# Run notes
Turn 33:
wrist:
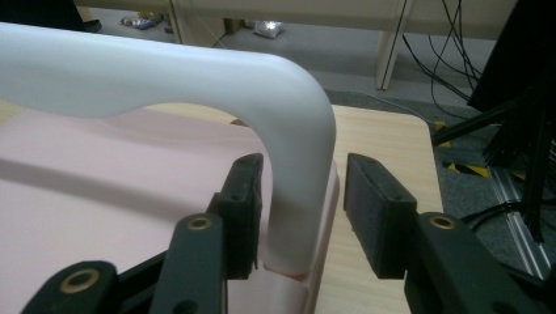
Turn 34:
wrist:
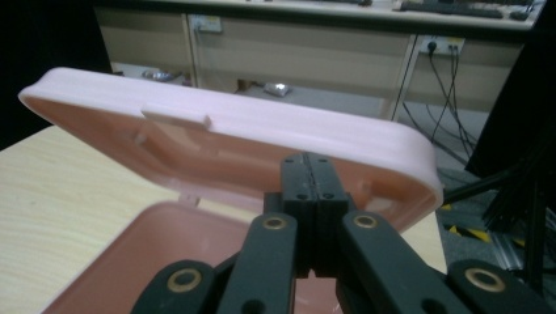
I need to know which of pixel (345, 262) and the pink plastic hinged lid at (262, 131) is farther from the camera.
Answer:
pink plastic hinged lid at (262, 131)
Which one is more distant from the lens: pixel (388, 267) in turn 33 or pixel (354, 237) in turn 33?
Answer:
pixel (354, 237) in turn 33
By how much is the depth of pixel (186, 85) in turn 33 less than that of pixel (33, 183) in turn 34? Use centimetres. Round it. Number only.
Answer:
40
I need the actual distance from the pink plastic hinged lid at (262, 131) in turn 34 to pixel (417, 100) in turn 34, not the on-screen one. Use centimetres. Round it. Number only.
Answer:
155
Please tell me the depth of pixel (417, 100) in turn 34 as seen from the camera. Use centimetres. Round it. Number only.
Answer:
146
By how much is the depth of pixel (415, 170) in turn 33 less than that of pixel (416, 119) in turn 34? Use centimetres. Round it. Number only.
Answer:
154
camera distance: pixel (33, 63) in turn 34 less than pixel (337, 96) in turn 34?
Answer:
Yes
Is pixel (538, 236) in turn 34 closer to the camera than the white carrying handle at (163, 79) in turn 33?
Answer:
No
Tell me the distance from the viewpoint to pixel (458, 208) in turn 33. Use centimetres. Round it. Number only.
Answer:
101
